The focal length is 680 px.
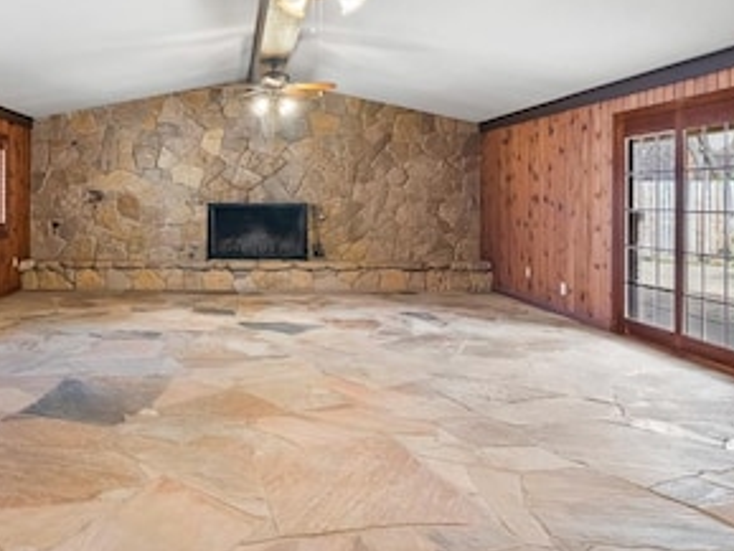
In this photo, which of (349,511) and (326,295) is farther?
(326,295)

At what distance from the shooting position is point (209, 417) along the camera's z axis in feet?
12.1

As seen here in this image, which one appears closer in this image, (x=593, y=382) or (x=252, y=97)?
(x=593, y=382)

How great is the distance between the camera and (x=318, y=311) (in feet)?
23.5

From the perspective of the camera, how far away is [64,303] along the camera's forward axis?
23.5ft

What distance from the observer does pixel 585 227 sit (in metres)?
6.97

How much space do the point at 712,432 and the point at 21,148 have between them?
7560mm

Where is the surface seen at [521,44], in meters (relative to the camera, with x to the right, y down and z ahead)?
(1.17, -1.84, 5.41)

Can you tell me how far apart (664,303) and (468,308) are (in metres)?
1.96

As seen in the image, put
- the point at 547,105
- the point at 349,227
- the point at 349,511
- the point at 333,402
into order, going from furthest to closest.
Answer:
the point at 349,227 → the point at 547,105 → the point at 333,402 → the point at 349,511

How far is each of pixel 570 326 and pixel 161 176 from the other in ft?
16.6

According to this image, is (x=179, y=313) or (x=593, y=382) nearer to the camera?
(x=593, y=382)

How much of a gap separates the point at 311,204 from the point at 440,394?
4881 millimetres

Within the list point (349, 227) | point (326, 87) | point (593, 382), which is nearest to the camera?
point (593, 382)

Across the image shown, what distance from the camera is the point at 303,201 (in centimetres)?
874

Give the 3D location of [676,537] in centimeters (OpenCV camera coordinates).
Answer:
(105, 90, 271)

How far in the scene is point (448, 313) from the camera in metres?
7.25

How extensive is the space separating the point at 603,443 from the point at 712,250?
8.25ft

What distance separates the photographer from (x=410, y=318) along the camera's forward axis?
22.5ft

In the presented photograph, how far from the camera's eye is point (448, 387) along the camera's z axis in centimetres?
449

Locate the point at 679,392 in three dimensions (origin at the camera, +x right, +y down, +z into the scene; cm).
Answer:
(186, 68, 465)

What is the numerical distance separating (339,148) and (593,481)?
630cm

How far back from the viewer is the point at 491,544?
255 centimetres
